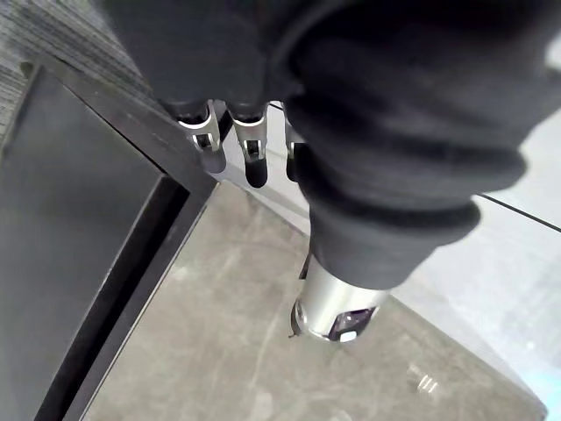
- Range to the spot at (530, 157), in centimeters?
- Estimated at 45.9 cm.
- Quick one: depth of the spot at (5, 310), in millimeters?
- 247 mm.
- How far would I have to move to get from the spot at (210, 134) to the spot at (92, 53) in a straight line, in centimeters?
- It comes to 59.6 cm.
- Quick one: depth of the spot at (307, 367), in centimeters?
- That's 10.3 cm.
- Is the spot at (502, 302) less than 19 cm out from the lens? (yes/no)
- no
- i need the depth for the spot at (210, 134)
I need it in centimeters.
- That's 14.2 cm.
